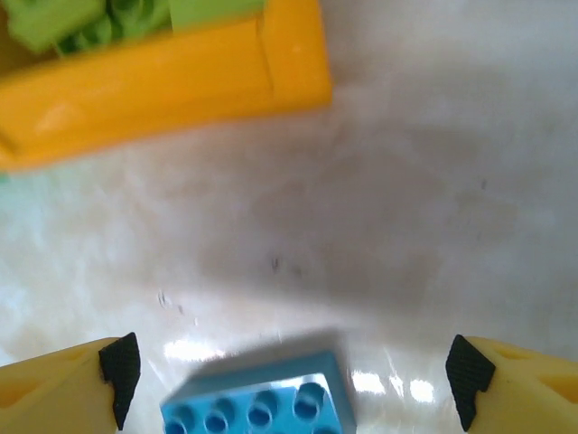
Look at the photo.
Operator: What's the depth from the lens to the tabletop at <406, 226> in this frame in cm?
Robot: 12.2 cm.
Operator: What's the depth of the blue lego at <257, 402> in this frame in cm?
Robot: 11.6 cm.
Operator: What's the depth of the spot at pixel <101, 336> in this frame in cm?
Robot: 15.6 cm.
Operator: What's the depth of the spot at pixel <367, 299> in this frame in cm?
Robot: 12.7 cm.
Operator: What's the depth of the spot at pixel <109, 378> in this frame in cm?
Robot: 8.2 cm.
